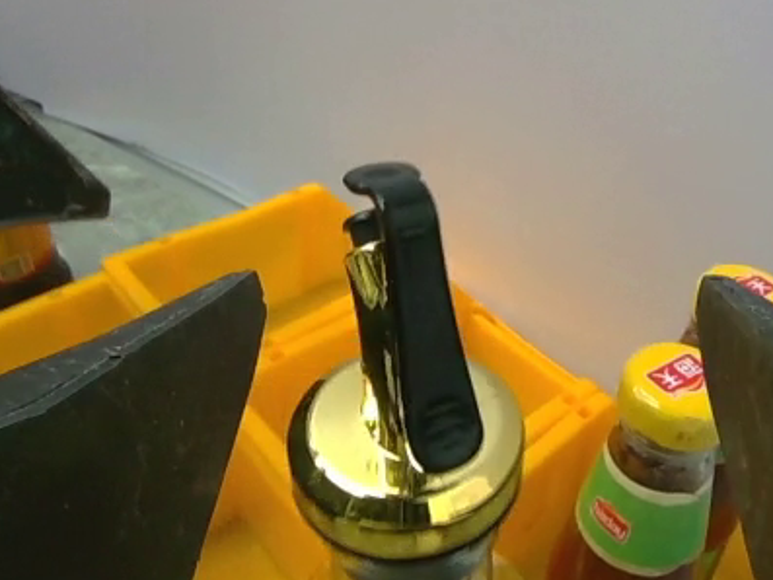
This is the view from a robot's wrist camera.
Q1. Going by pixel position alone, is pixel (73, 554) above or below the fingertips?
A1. below

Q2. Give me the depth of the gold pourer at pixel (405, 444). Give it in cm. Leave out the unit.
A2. 10

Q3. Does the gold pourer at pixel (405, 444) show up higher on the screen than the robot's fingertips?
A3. no

